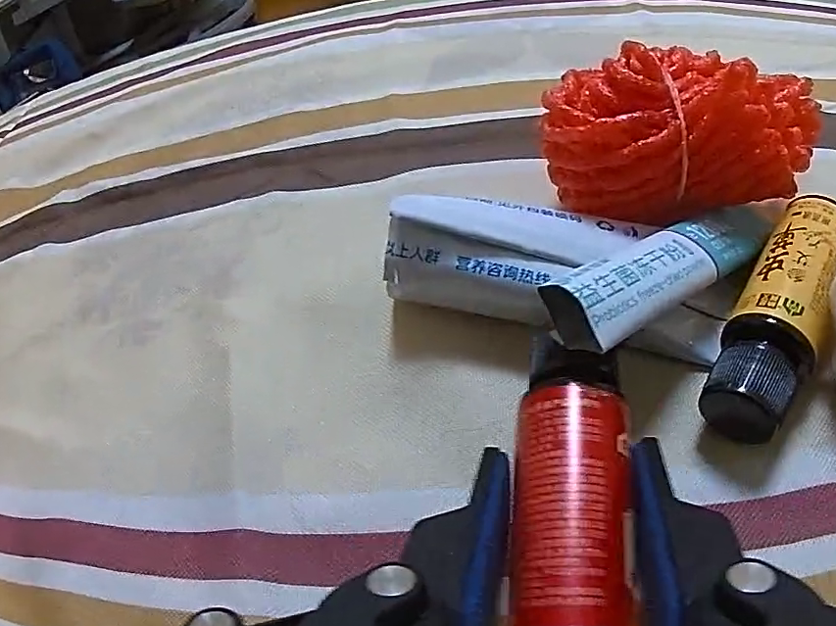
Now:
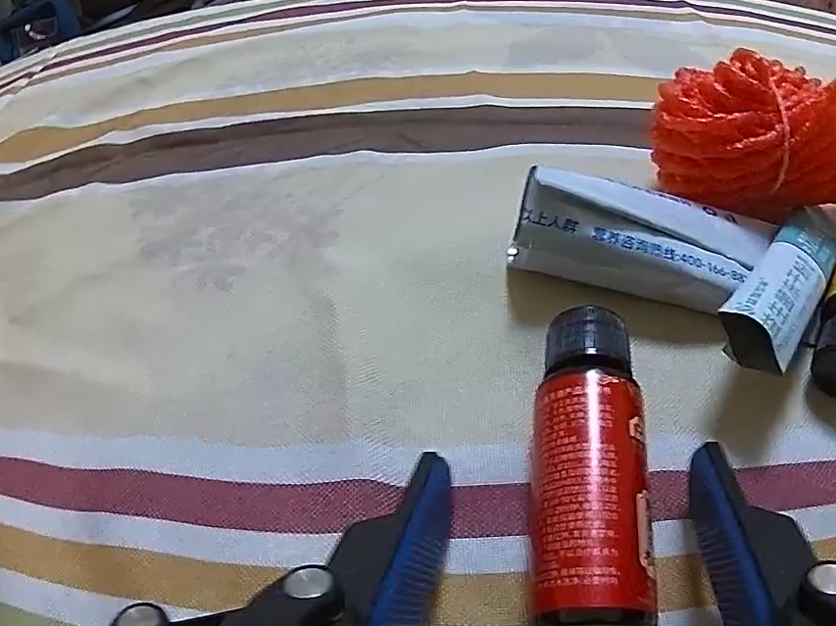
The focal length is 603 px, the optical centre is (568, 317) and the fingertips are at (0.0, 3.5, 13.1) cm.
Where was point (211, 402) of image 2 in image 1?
[125, 454]
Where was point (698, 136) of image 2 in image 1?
[580, 146]
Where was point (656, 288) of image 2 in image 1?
[535, 315]
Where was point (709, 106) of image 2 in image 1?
[593, 110]
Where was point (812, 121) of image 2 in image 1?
[711, 114]
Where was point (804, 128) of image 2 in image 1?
[701, 123]
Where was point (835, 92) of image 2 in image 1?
[733, 78]
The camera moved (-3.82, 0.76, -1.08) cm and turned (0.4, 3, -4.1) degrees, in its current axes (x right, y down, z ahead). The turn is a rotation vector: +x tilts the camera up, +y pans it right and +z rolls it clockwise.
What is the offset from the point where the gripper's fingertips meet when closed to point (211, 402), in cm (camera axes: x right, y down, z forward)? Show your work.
Same point in image 1: (125, 454)
Lens distortion: too large to triangulate
Depth ≈ 13.0 cm
Right of the camera ≈ -8.9 cm
Down from the camera ≈ 2.1 cm
Offset = (right, down, depth) - fingertips = (-8.9, 2.1, 13.0) - (0.0, 3.5, 13.1) = (-8.9, -1.4, -0.1) cm
If I closed now, would that point be between the fingertips? no
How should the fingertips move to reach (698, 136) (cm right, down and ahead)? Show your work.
Same point in image 1: (580, 146)
Lens distortion: small
Without the rotation = (580, 146) rotated by (-0.4, -3, 4.1) degrees = (560, 151)
Parallax in x = 560 - 698 = -138 px
Pixels from centre = 560 - 568 = -8 px
Depth = (focal length · move right - pixels from centre · move ahead) / parallax = (603 · (-3.82) - (-8) · (-1.08)) / (-138) = (-2303.46 - 8.64) / (-138) = -2312.1 / (-138) = 16.8 cm
Right of the camera ≈ 3.8 cm
Down from the camera ≈ -5.3 cm
Offset = (right, down, depth) - fingertips = (3.8, -5.3, 16.8) - (0.0, 3.5, 13.1) = (3.8, -8.8, 3.7) cm
If I closed now, would that point be between the fingertips? no
